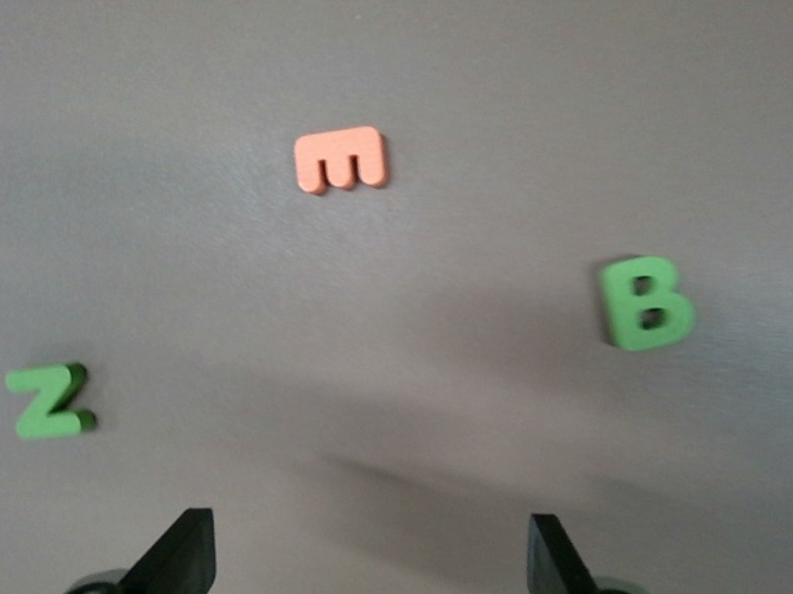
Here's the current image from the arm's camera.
The small green letter located at column 647, row 316 within 9 centimeters of the fingers' ends?
A: Yes
B: No
Answer:
B
